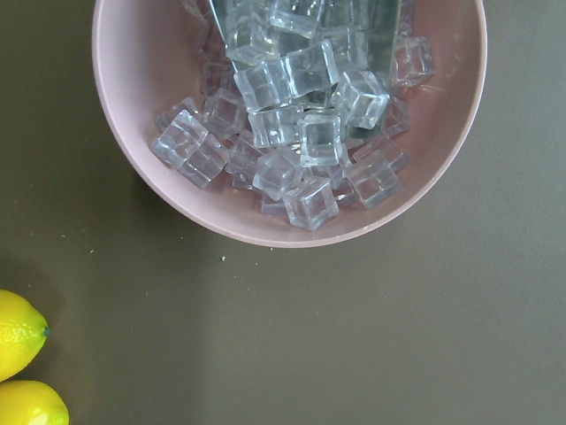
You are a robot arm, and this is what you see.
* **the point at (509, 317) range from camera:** 329 mm
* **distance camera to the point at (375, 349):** 327 mm
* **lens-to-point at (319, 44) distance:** 211 mm
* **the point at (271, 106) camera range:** 223 mm
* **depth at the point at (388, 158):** 242 mm
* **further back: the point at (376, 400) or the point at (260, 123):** the point at (376, 400)
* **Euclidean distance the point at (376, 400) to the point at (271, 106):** 251 mm
